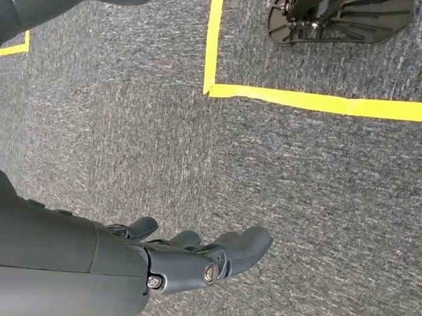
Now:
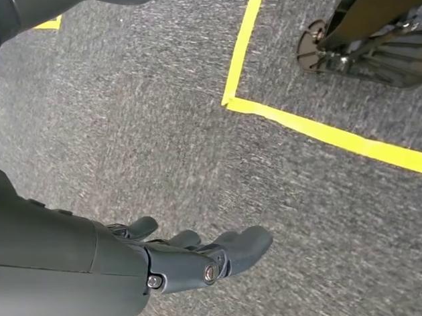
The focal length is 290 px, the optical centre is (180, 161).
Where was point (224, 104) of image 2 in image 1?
[205, 92]
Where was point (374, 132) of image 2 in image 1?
[355, 91]
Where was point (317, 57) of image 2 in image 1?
[288, 30]
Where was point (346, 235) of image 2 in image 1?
[347, 196]
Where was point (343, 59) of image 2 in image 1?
[314, 25]
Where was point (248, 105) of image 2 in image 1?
[230, 89]
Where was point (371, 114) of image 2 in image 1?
[349, 74]
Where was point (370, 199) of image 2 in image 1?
[363, 156]
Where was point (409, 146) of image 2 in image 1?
[391, 98]
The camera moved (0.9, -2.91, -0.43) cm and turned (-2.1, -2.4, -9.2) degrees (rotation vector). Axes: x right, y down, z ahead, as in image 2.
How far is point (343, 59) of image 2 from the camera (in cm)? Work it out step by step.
Match in image 1: (314, 25)
Lens distortion: small
Corrected for the turn = (314, 25) rotated by (2.1, 2.4, 9.2) degrees = (353, 34)
Parallax in y = 34 - 59 = -25 px
Pixels from centre = 34 - 161 = -127 px
Depth = (focal length · move down - pixels from centre · move ahead) / parallax = (290 · (-2.91) - (-127) · (-0.43)) / (-25) = (-843.9 - 54.61) / (-25) = -898.51 / (-25) = 35.9 cm
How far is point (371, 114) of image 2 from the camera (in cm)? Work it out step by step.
Match in image 1: (349, 74)
Lens distortion: small
Corrected for the turn = (349, 74) rotated by (2.1, 2.4, 9.2) degrees = (381, 90)
Parallax in y = 90 - 114 = -24 px
Pixels from centre = 90 - 161 = -71 px
Depth = (focal length · move down - pixels from centre · move ahead) / parallax = (290 · (-2.91) - (-71) · (-0.43)) / (-24) = (-843.9 - 30.53) / (-24) = -874.43 / (-24) = 36.4 cm
